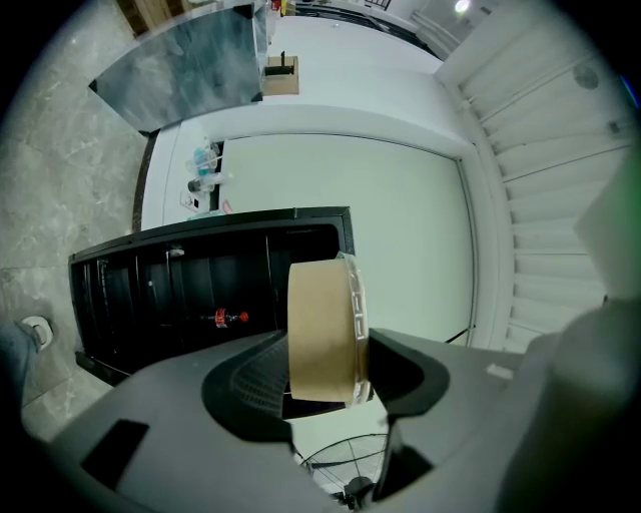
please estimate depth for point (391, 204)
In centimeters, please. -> roughly 93.1 cm
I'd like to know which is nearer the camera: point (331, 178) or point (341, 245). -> point (341, 245)
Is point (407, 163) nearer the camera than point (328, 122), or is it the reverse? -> point (328, 122)
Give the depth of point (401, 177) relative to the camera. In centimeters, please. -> roughly 95.2 cm
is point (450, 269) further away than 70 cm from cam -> yes
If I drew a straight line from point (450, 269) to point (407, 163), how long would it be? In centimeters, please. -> roughly 92.7 cm
